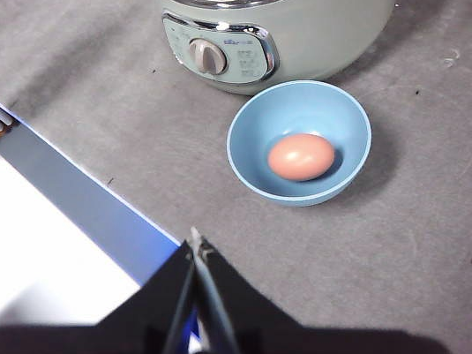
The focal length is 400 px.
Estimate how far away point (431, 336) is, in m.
0.295
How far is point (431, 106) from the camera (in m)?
0.377
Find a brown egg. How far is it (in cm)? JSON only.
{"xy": [302, 157], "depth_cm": 35.5}
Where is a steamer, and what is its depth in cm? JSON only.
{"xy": [322, 36], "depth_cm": 34.6}
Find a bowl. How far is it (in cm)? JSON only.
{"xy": [251, 129], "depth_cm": 38.4}
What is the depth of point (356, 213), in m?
0.353
